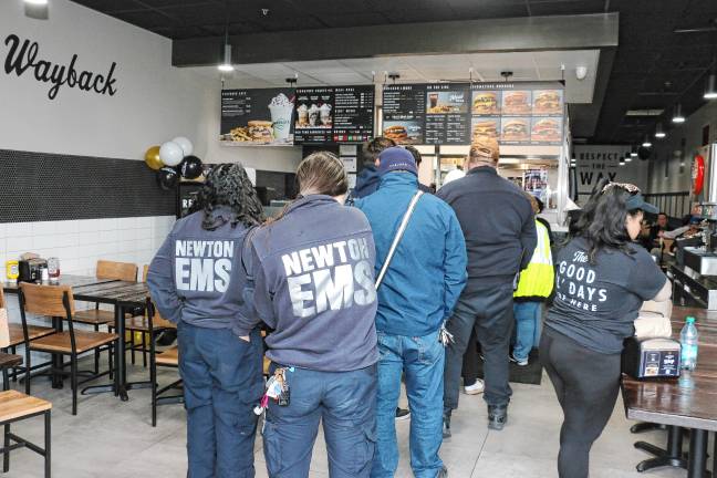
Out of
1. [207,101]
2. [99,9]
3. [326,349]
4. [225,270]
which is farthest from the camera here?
[207,101]

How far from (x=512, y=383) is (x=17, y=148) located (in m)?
4.46

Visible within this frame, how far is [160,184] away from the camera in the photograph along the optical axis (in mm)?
6875

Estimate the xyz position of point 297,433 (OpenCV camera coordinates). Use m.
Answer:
(-0.21, 0.67, 2.18)

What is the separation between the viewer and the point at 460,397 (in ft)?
15.2

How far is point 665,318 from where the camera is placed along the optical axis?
2.60 metres

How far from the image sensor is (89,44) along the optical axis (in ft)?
19.3

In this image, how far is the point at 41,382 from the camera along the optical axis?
5098mm

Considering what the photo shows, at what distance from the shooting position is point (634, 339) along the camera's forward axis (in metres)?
2.50

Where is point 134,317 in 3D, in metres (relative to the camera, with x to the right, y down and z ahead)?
(-1.98, 0.69, 5.57)

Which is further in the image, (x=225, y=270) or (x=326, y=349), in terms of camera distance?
(x=225, y=270)

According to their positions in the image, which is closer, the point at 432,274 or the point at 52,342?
the point at 432,274

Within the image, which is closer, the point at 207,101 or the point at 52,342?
the point at 52,342

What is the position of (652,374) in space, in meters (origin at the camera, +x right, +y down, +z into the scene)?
(1.15, 0.53, 2.47)

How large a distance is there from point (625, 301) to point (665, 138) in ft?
56.8

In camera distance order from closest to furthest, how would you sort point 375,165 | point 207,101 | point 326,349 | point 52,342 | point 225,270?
point 326,349, point 225,270, point 375,165, point 52,342, point 207,101

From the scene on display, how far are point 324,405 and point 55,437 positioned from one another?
2.53 meters

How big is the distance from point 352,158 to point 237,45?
2.89m

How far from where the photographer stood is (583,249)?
2.53 m

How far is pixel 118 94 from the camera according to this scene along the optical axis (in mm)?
6266

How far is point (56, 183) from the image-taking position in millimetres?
5594

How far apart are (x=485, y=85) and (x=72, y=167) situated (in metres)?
4.23

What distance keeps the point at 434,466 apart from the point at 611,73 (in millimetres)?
7629
